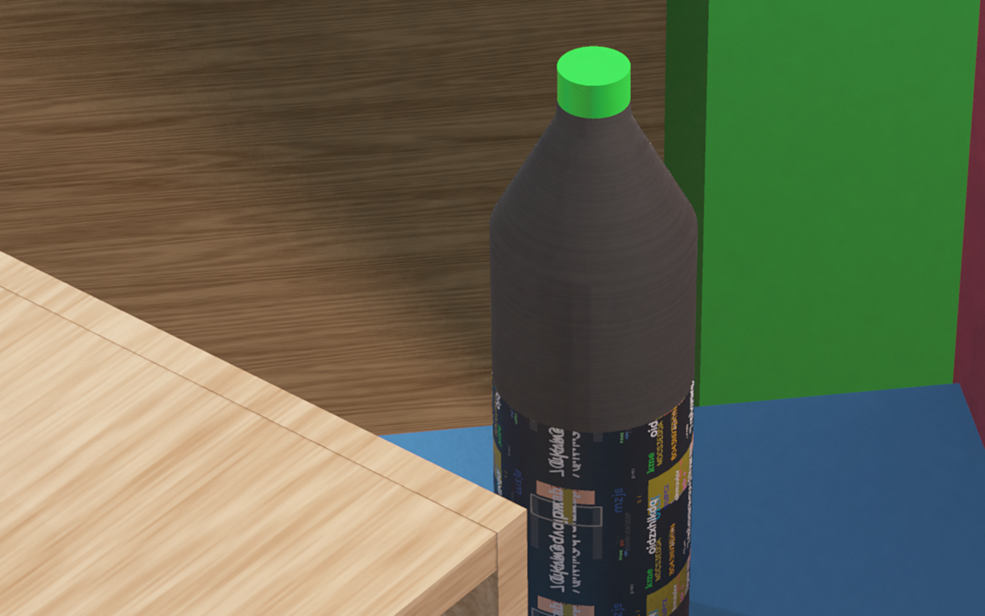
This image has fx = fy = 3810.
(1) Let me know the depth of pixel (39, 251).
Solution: Roughly 11.0 ft.
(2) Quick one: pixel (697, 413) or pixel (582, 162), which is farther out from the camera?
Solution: Pixel (697, 413).
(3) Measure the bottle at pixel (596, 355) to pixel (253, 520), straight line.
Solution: Roughly 0.8 ft.
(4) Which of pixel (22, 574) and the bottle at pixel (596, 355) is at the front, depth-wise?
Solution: Pixel (22, 574).
